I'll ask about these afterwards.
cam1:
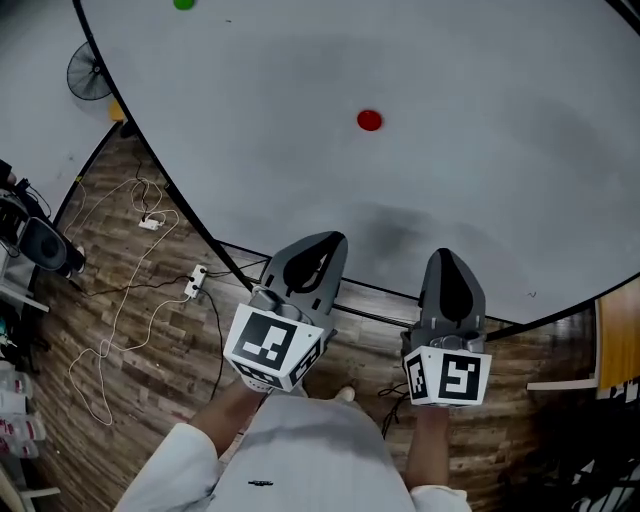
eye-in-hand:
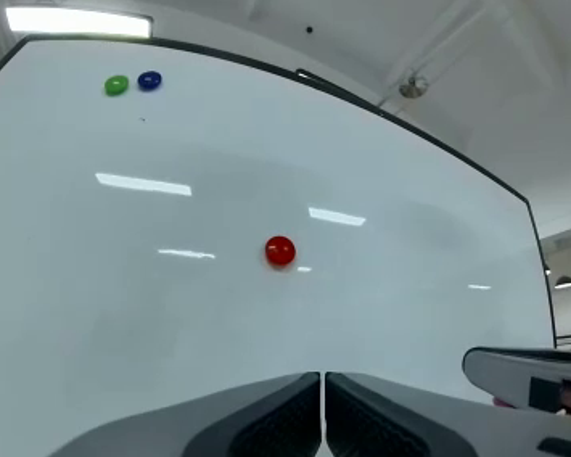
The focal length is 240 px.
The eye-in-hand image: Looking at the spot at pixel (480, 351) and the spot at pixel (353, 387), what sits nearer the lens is the spot at pixel (353, 387).
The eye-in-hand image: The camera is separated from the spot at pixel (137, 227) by 21cm.
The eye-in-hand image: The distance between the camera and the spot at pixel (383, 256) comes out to 27cm.
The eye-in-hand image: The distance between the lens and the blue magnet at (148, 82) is 26cm.
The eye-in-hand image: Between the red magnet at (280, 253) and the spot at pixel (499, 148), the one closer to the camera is the red magnet at (280, 253).
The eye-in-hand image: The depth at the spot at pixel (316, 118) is 32cm.
